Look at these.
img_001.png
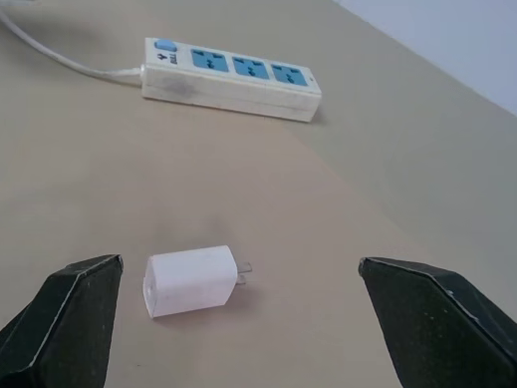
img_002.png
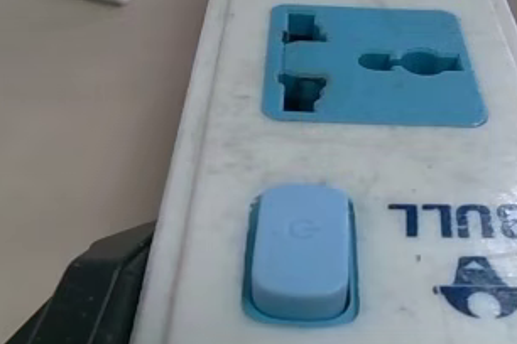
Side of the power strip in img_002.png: right.
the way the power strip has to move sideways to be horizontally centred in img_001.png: right.
